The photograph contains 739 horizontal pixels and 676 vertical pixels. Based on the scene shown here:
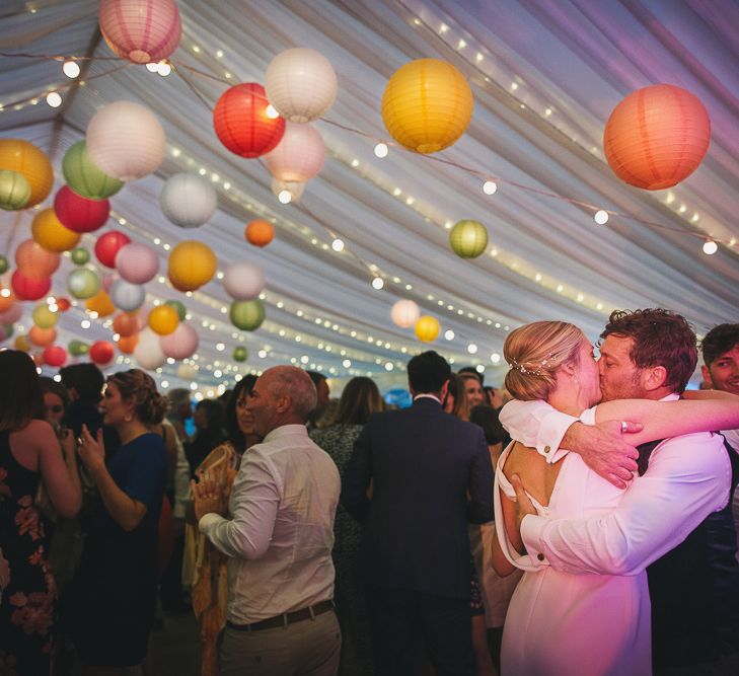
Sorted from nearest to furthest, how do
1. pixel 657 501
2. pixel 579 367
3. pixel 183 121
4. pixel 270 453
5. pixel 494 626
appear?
pixel 657 501 → pixel 579 367 → pixel 270 453 → pixel 494 626 → pixel 183 121

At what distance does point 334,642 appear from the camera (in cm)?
185

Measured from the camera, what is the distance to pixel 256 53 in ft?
13.3

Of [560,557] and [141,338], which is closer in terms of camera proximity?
[560,557]

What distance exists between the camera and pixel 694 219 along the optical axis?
13.9 ft

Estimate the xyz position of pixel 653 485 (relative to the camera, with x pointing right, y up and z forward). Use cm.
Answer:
(50, -26, 116)

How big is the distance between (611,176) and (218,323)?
815cm

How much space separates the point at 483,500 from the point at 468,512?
3.5 inches

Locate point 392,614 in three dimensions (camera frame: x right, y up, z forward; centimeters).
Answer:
(8, -92, 219)

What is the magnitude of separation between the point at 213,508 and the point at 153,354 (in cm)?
569

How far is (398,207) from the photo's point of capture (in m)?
5.28

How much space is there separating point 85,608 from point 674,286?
496 centimetres

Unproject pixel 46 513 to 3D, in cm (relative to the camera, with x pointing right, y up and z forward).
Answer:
(-101, -55, 206)

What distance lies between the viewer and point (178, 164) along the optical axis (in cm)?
590

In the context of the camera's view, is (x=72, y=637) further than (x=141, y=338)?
No

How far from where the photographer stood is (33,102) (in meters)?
5.07

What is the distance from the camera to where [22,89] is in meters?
4.70

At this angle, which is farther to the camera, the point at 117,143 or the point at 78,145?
the point at 78,145

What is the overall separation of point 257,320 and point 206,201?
220cm

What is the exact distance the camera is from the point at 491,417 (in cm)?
297

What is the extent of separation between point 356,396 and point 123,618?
4.13ft

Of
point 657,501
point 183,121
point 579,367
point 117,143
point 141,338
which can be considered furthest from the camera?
point 141,338

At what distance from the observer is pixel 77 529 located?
284cm
